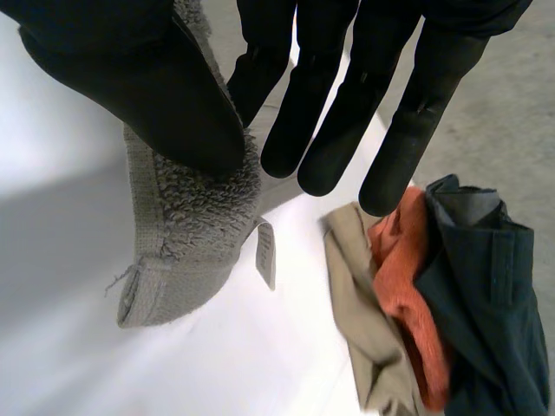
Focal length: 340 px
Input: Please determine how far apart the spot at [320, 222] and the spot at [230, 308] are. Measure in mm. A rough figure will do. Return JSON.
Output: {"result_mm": 168}
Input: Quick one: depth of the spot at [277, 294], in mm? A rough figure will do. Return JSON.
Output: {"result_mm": 305}
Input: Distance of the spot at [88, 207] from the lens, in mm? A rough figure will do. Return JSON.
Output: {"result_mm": 212}
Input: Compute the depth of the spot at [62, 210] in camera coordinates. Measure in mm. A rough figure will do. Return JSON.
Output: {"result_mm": 201}
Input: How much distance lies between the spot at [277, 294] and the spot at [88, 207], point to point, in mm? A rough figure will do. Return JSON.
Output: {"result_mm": 170}
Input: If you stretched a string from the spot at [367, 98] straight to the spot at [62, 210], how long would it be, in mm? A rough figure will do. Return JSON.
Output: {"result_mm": 182}
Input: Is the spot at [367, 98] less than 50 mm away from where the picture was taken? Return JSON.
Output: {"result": false}
